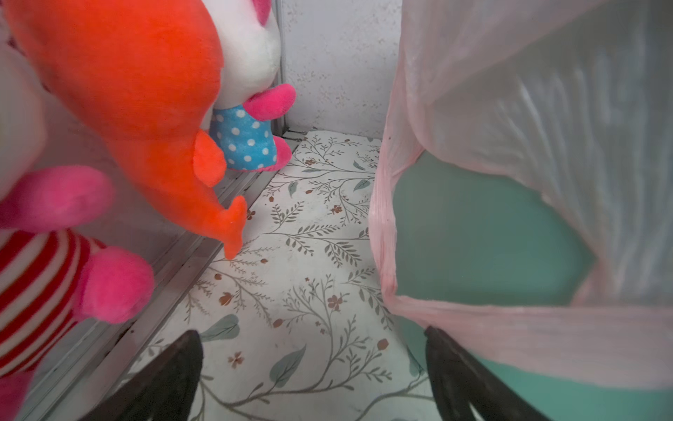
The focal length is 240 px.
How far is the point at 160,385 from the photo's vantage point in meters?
0.071

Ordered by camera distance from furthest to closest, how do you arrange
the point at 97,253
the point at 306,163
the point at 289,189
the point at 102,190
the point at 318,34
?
1. the point at 318,34
2. the point at 306,163
3. the point at 289,189
4. the point at 97,253
5. the point at 102,190

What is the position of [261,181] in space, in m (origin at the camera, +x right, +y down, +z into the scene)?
(-0.079, -0.033, 0.317)

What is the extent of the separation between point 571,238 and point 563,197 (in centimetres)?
1.3

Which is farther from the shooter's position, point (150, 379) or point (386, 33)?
point (386, 33)

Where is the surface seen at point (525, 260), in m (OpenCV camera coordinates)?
(0.070, 0.017, 0.080)

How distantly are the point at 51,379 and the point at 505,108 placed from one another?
287 mm

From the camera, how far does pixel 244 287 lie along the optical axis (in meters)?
0.211

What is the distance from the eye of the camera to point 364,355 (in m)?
0.171

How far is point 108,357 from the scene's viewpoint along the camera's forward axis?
6.98 inches

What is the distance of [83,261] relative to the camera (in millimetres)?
133

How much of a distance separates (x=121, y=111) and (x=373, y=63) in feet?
1.172

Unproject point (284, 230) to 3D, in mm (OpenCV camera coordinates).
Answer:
(-39, 23, 257)

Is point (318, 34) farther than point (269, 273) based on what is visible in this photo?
Yes

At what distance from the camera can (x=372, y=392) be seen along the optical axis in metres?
0.156

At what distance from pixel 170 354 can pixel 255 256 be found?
0.158 m

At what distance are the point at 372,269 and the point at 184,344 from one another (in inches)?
6.62

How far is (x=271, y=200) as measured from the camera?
294 mm

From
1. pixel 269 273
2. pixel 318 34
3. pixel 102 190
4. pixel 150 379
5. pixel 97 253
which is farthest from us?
pixel 318 34

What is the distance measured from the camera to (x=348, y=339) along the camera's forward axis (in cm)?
17.9

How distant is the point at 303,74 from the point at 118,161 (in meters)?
0.348

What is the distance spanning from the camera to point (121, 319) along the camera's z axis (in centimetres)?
13.7

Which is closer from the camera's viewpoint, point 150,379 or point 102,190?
point 150,379
